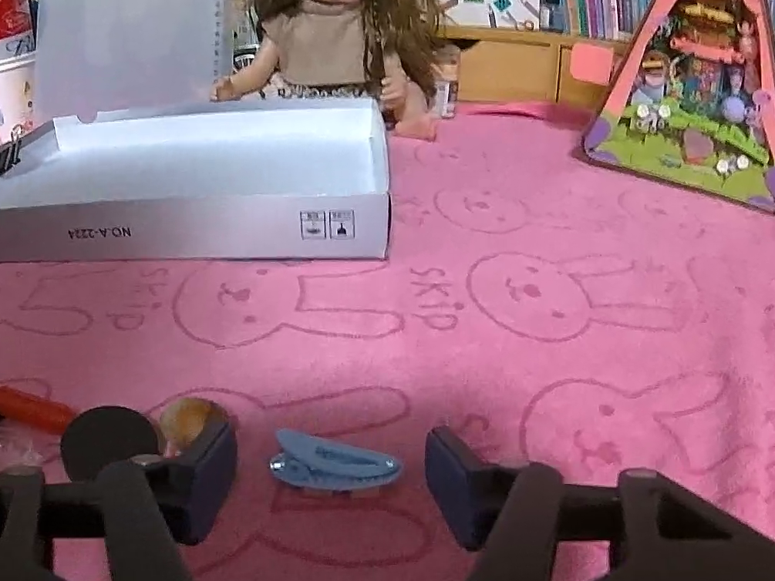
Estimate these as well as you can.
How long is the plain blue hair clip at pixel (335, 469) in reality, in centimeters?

3.7 cm

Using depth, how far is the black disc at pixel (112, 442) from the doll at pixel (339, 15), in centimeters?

43.3 cm

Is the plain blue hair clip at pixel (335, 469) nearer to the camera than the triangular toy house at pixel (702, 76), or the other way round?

The plain blue hair clip

